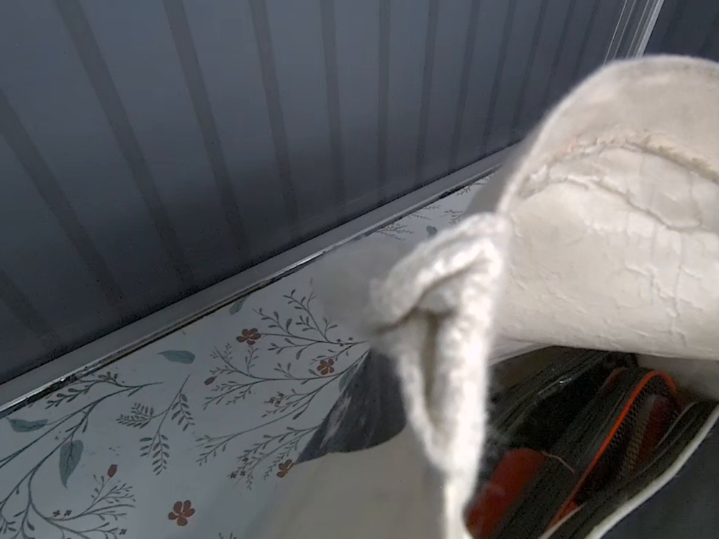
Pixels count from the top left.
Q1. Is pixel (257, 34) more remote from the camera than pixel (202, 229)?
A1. no

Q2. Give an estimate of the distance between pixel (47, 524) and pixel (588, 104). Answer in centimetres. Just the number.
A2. 43.0

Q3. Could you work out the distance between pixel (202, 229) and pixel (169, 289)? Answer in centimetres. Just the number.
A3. 6.5

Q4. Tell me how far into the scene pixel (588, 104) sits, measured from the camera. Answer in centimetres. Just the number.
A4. 11.7

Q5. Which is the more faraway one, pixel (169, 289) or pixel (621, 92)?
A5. pixel (169, 289)

